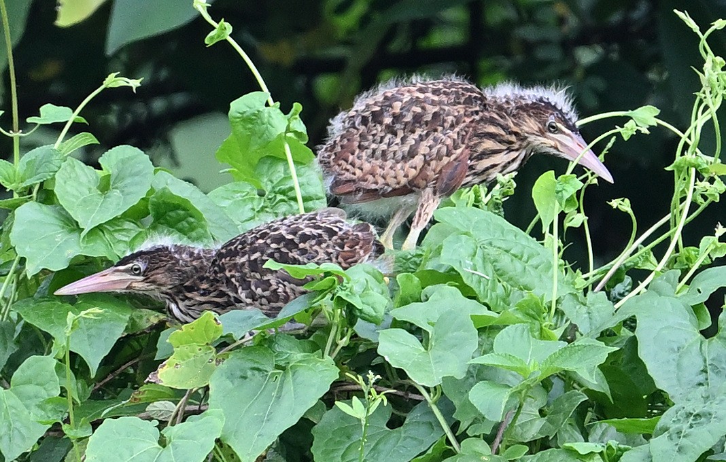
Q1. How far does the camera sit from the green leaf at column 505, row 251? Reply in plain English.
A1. The green leaf at column 505, row 251 sits about 79.5 cm away.

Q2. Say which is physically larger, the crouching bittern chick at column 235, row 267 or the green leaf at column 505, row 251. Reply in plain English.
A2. The crouching bittern chick.

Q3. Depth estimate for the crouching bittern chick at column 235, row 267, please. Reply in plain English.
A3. 89.8 cm.

